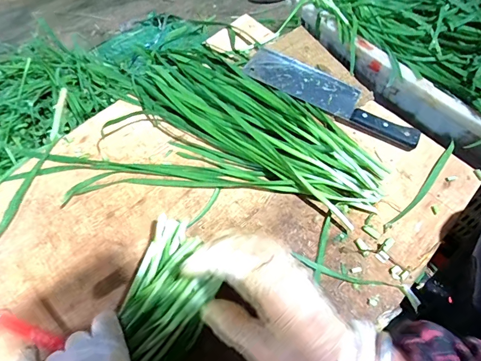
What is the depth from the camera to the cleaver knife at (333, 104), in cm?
51.8
